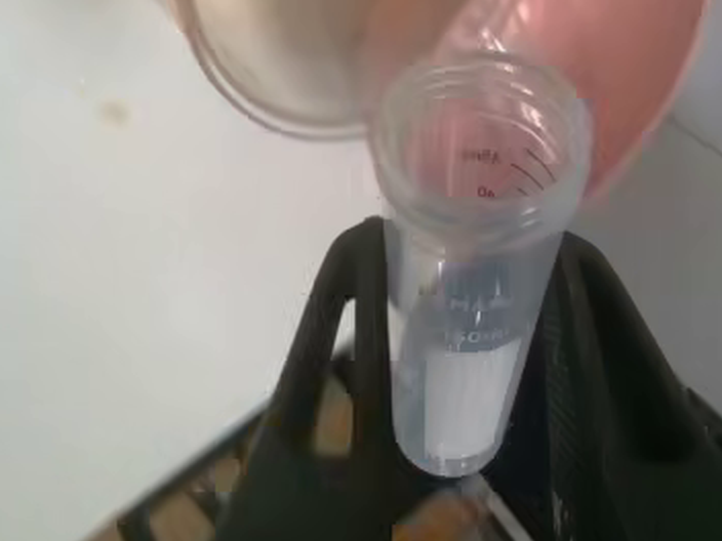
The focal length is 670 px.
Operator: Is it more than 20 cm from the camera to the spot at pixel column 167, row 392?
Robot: yes
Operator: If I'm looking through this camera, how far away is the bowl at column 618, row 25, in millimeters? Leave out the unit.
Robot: 280
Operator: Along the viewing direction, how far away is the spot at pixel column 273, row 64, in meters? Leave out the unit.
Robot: 0.253
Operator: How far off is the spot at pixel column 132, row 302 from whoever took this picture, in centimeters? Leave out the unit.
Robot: 29.4
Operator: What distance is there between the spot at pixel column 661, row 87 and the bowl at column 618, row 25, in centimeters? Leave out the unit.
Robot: 3.3
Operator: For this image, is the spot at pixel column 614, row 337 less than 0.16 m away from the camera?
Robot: yes
